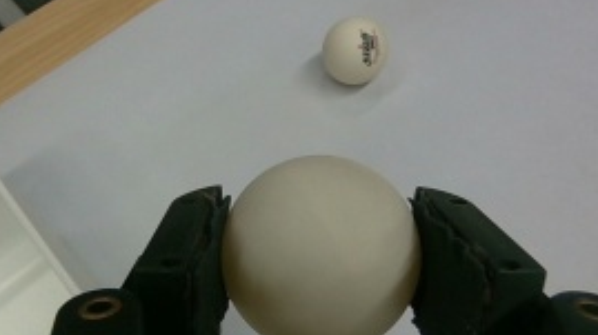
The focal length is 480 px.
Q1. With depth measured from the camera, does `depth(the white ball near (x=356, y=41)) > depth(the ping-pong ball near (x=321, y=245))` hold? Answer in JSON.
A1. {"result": "yes"}

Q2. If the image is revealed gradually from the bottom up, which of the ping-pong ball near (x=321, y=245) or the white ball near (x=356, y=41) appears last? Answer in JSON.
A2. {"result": "the white ball"}

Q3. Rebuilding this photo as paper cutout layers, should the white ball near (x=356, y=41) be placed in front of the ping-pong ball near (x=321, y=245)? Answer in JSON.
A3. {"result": "no"}

